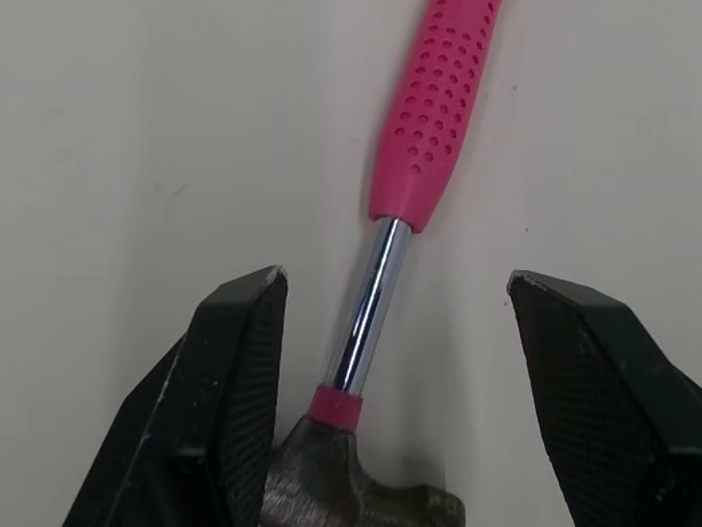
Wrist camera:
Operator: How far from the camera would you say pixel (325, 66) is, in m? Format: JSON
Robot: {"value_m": 0.148}
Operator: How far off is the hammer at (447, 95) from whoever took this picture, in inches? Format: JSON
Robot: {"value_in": 5.5}
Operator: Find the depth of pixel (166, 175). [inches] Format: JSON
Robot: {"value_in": 5.5}
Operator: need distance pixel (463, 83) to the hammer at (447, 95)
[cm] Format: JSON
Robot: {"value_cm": 0.5}
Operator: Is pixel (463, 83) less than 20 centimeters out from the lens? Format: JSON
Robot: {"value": true}
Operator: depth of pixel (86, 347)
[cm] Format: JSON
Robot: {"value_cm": 12.8}
